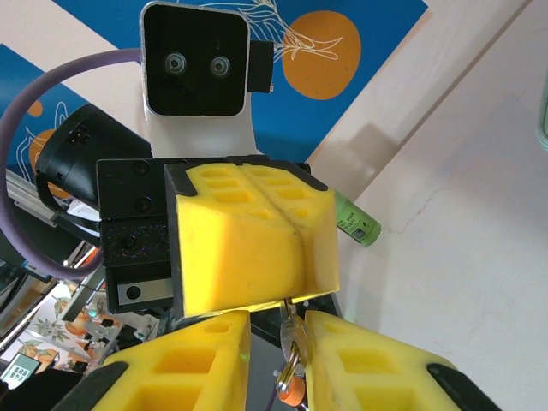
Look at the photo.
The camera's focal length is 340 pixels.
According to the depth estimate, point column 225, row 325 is eight centimetres from the camera.
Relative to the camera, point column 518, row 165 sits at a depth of forty centimetres.
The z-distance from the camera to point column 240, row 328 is eight centimetres.
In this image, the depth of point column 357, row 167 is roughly seventy-four centimetres.
